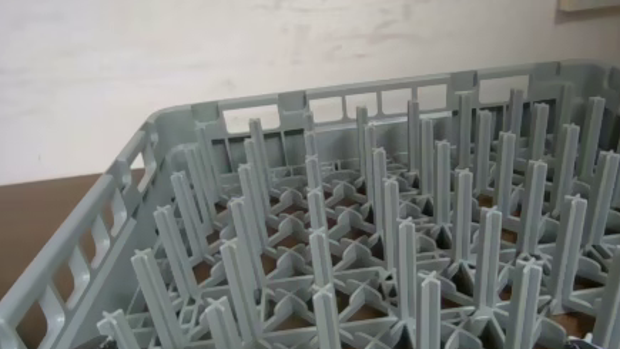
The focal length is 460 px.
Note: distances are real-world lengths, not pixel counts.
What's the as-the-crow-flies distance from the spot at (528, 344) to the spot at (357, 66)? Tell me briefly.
Roughly 16.4 inches in a straight line.
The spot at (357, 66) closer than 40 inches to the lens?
Yes
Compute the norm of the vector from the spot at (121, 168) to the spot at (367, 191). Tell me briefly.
approx 9.0 inches
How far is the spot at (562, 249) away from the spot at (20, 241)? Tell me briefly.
About 20.4 inches.
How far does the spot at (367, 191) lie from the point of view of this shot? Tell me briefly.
The spot at (367, 191) sits about 18.5 inches away.
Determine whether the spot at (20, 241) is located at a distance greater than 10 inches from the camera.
Yes
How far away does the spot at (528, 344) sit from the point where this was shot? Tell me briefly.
9.9 inches.
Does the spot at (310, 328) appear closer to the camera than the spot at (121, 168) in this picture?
Yes
